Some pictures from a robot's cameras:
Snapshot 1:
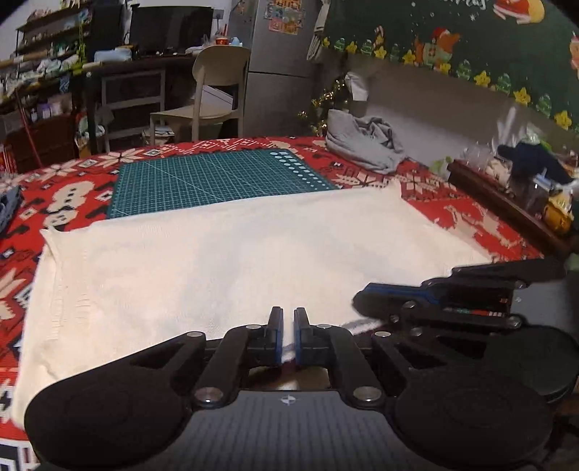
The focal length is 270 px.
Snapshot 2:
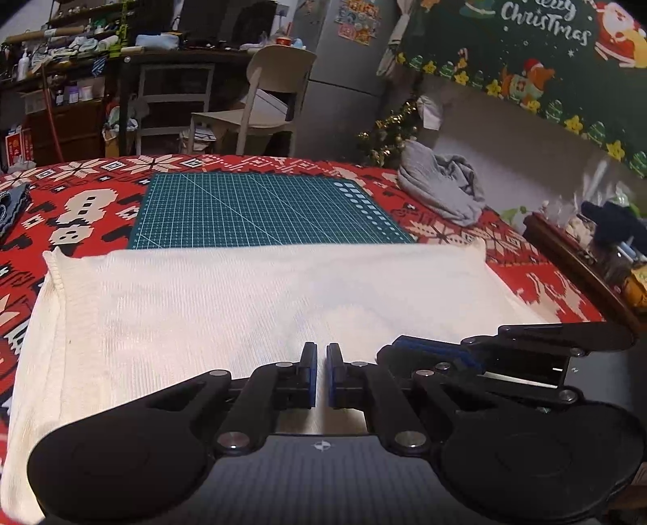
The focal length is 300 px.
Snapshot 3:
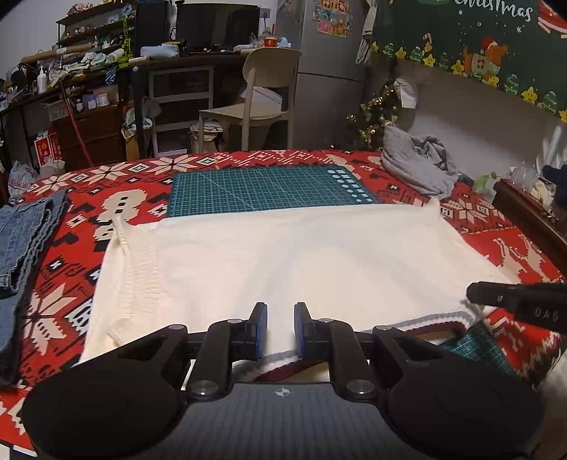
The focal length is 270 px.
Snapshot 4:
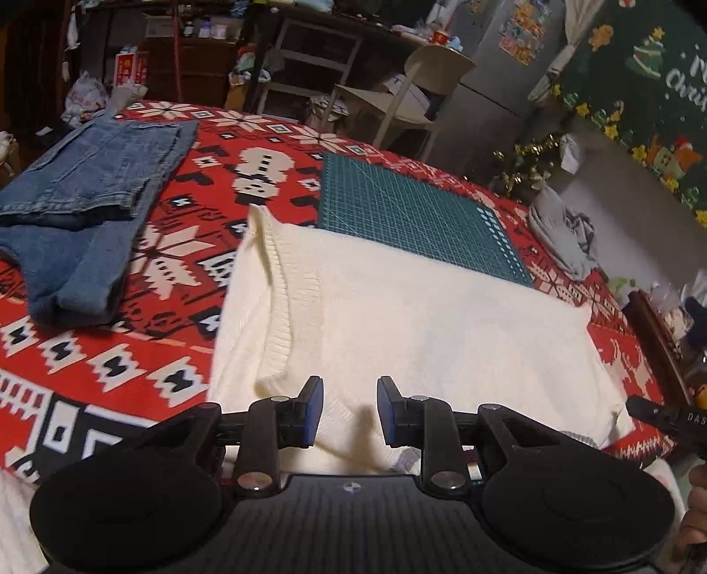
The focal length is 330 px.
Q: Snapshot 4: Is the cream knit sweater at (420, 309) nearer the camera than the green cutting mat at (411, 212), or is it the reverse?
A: The cream knit sweater
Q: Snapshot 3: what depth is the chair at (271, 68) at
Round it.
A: 98 cm
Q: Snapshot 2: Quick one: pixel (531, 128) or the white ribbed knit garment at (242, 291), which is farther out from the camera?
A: Pixel (531, 128)
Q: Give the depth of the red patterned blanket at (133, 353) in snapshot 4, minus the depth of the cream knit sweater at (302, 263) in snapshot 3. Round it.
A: -7 cm
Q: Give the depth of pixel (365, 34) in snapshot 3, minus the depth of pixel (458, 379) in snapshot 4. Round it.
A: 97 cm
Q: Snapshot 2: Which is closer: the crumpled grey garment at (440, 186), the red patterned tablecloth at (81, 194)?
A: The red patterned tablecloth
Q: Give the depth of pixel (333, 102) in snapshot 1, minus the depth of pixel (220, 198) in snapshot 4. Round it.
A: 117 cm
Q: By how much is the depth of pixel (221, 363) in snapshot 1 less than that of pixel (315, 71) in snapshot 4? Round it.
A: 143 cm
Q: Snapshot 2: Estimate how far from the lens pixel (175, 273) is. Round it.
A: 19 cm
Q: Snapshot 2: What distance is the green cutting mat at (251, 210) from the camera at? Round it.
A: 31 cm
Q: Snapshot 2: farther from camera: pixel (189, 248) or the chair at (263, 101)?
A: The chair at (263, 101)
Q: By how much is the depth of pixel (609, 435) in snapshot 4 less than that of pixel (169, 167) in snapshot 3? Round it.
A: 18 cm
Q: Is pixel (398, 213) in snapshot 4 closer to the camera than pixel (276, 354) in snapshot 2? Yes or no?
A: No
